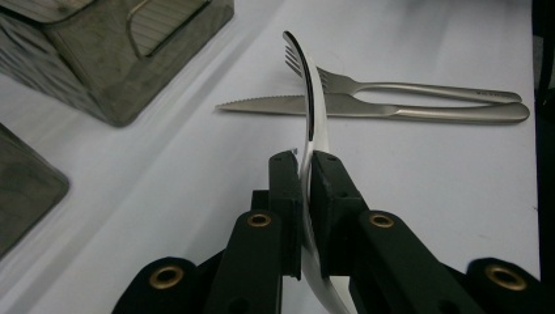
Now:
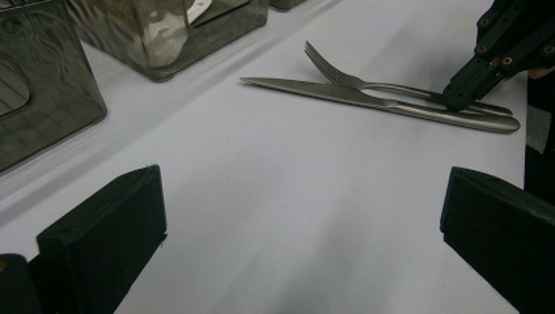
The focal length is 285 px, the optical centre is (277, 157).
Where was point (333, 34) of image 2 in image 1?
[314, 16]
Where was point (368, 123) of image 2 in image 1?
[368, 139]
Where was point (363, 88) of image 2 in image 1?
[357, 91]
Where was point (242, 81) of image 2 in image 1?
[219, 109]
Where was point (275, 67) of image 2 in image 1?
[254, 78]
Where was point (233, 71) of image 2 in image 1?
[207, 93]
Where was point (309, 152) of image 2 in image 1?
hidden
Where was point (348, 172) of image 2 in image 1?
hidden
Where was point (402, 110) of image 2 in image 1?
[403, 116]
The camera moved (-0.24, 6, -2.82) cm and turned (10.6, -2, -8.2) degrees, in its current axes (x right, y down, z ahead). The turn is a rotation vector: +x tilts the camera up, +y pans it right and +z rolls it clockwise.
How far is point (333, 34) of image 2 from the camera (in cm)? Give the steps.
Match in image 1: (314, 16)
Lens distortion: small
With the camera's turn undone = (314, 16) rotated by (-10.6, 2, 8.2) degrees = (336, 83)
Shift in y = 83 − 34 = 49 px
Pixels from centre = 83 − 157 = -74 px
Depth = (focal length × move down − pixels from centre × move ahead) ÷ shift = (285 × 6 − (-74) × (-2.82)) ÷ 49 = (1710 − 208.68) ÷ 49 = 1501.32 ÷ 49 = 30.6 cm
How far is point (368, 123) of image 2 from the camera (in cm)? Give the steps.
Match in image 1: (368, 139)
Lens distortion: small
With the camera's turn undone = (368, 139) rotated by (-10.6, 2, 8.2) degrees = (378, 206)
Shift in y = 206 − 123 = 83 px
Pixels from centre = 206 − 157 = 49 px
Depth = (focal length × move down − pixels from centre × move ahead) ÷ shift = (285 × 6 − 49 × (-2.82)) ÷ 83 = (1710 − (-138.18)) ÷ 83 = 1848.18 ÷ 83 = 22.3 cm
